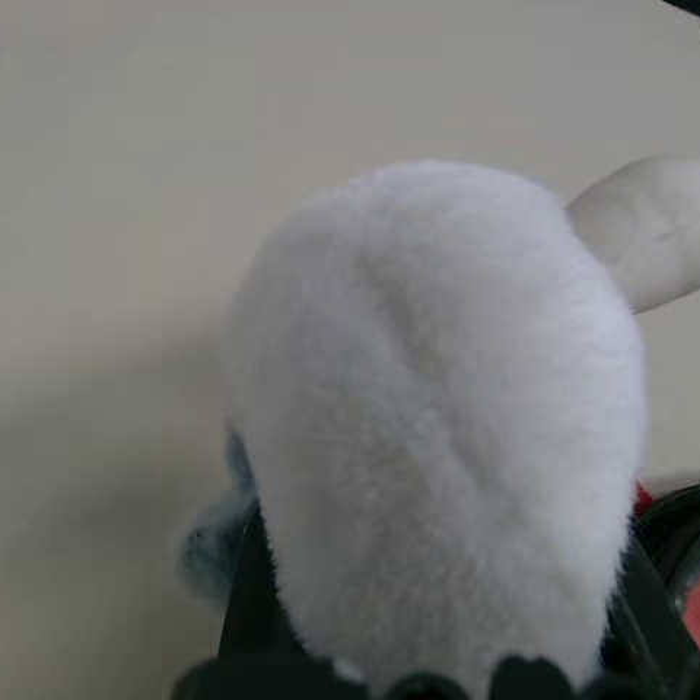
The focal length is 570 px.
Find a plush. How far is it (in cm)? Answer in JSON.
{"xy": [433, 349], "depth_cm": 7.1}
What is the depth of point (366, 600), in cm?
6.6
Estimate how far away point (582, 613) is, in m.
0.062
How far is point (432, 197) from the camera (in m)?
0.080
